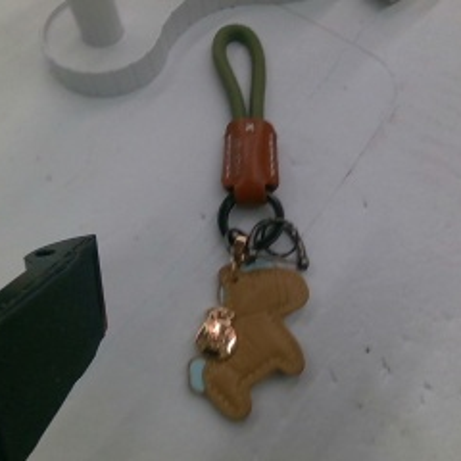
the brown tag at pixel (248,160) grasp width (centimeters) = 2.3
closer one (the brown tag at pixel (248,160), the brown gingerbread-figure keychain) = brown gingerbread-figure keychain
